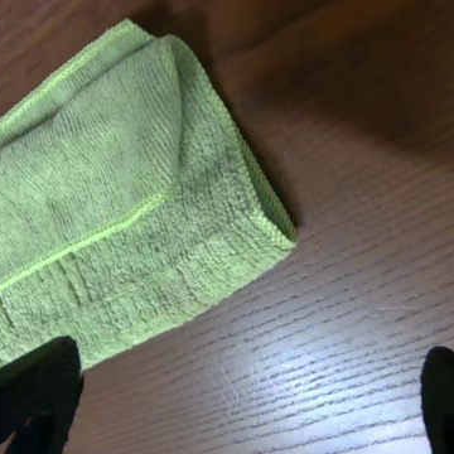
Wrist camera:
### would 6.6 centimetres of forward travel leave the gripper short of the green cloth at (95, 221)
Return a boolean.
True

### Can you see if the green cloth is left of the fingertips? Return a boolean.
True

